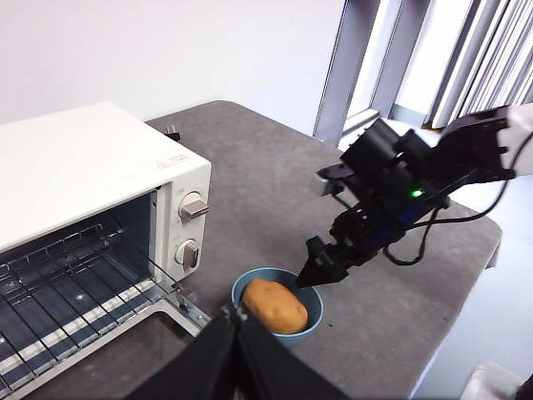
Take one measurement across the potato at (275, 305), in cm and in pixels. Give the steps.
Physical span ≈ 8.9 cm
Edges: (251, 281), (300, 330)
Apparent span = √((300 - 251)² + (330 - 281)²) = 69 px
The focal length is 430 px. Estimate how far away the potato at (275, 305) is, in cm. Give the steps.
Depth = focal length · physical span / apparent span = 430 · 8.9 / 69 = 55.5 cm
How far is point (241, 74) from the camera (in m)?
1.279
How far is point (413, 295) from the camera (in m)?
0.688
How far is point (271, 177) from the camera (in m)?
0.924
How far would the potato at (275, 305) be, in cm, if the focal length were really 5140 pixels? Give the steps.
Depth = focal length · physical span / apparent span = 5140 · 8.9 / 69 = 663.0 cm
